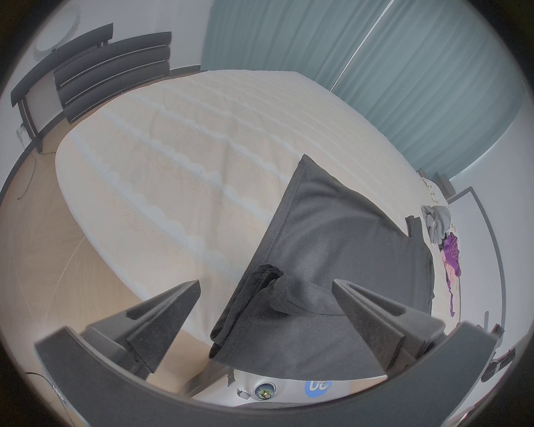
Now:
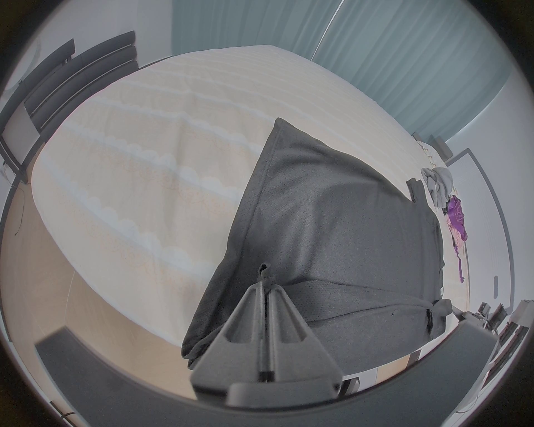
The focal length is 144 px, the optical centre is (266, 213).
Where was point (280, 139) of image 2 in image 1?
[305, 174]
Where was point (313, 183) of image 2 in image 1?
[327, 214]
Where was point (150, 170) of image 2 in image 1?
[197, 181]
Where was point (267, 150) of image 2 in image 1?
[294, 182]
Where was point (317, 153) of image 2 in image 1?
[332, 189]
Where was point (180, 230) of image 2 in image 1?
[222, 237]
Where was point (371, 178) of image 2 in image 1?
[374, 214]
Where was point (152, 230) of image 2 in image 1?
[197, 234]
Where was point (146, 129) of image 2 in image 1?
[192, 142]
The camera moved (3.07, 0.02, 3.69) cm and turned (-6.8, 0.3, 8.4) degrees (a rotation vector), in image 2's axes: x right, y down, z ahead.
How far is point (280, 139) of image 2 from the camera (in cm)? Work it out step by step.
In image 1: (305, 174)
Lens distortion: small
Corrected for the turn = (305, 174) rotated by (6.8, -0.3, -8.4) degrees = (298, 150)
Parallax in x = 298 - 280 = 18 px
Pixels from centre = 298 - 266 = 32 px
Depth = (focal length × move right - pixels from centre × move ahead) / parallax = (144 × 3.07 - 32 × 3.69) / 18 = (442.08 - 118.08) / 18 = 324 / 18 = 18.0 cm
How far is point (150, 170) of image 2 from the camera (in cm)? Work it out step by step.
In image 1: (197, 181)
Lens distortion: too large to triangulate
Depth by eye ≈ 12.4 cm
